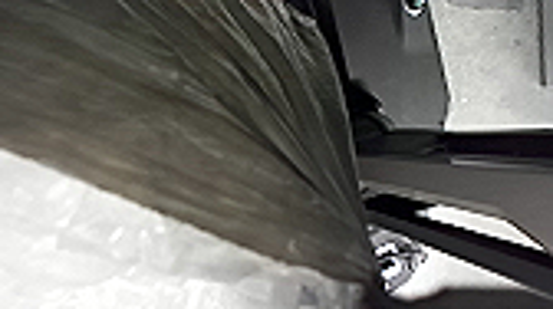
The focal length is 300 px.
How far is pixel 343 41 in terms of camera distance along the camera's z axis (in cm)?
48.8

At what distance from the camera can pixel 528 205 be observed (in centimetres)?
17.8

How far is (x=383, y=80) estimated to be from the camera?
0.515m

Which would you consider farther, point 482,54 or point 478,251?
point 482,54

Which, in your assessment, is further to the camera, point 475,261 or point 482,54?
point 482,54

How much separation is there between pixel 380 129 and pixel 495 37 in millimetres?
1139

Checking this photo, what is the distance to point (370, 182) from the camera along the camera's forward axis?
0.280m

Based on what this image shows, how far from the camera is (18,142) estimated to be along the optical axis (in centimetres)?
9.4

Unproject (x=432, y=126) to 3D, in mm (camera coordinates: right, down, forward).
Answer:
(290, -52, 554)

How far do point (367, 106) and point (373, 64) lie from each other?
0.252 ft

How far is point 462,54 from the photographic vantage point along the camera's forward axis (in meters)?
1.219

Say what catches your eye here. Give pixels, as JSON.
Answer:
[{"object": "trash bag", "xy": [205, 123]}]

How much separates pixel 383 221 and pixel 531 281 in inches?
4.34

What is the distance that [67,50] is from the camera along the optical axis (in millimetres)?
112

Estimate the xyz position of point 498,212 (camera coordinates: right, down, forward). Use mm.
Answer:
(143, 37, 192)

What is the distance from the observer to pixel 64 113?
0.101m

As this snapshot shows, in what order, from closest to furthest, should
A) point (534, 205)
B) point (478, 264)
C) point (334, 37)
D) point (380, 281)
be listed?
point (380, 281), point (534, 205), point (478, 264), point (334, 37)

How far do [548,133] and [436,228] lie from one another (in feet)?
0.352
